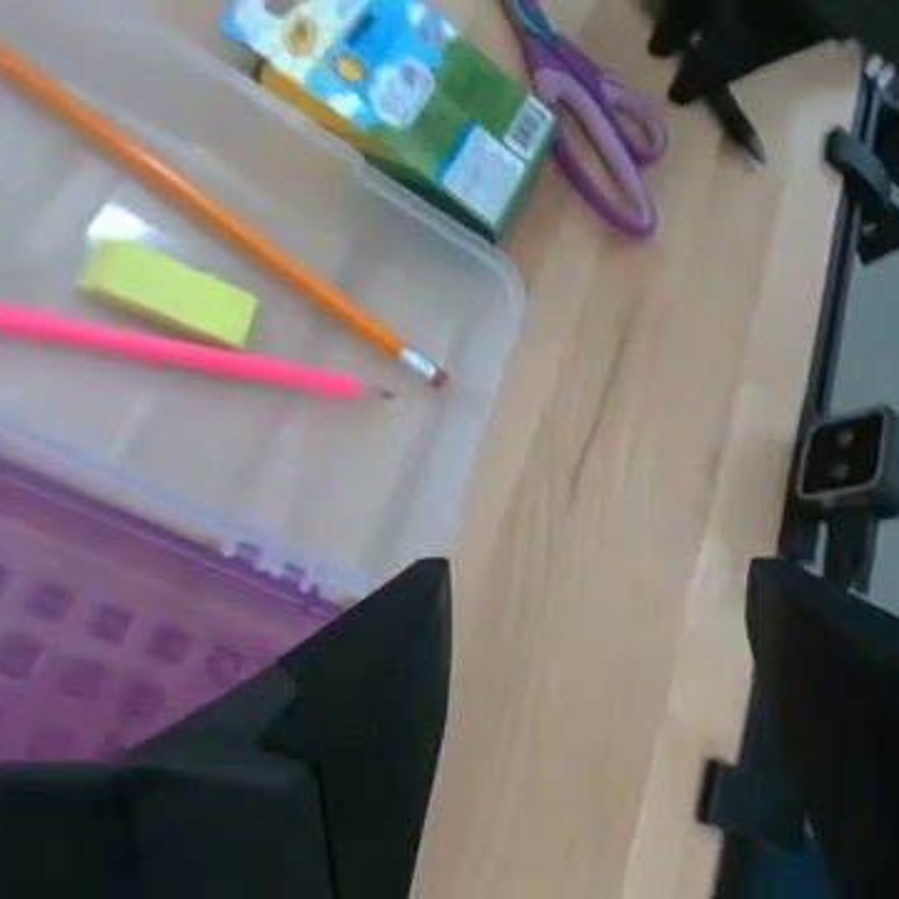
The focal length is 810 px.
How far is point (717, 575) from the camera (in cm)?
35.5
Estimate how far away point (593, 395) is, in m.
0.342
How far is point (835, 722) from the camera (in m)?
0.082
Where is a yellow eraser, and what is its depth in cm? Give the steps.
Location: (143, 283)
Edge pixels: (157, 324), (181, 264)
Span in the image = sqrt((181 - 157)**2 + (324 - 264)**2) = 65 px
True span ~ 2.1 cm
Depth = focal length * true span / span in the image = 810 * 2.1 / 65 = 26.2 cm
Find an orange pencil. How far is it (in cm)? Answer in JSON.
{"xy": [51, 96], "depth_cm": 24.7}
